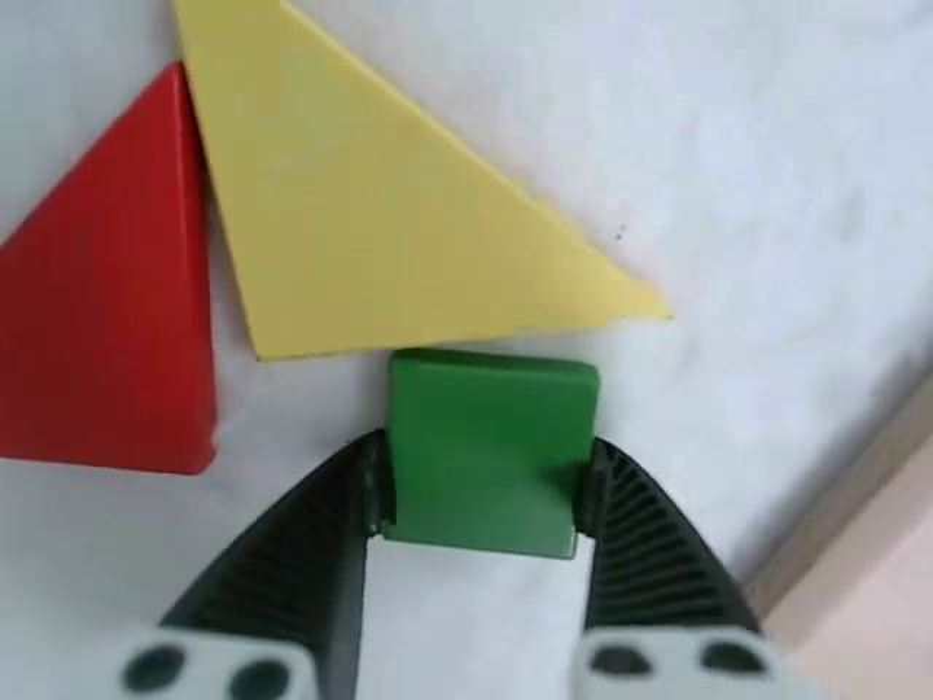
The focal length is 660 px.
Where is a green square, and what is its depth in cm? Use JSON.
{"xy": [489, 439], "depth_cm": 11.8}
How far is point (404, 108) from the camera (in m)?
0.100
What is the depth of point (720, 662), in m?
0.073
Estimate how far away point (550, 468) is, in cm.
12.2
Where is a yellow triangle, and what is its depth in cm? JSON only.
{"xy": [366, 219], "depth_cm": 10.5}
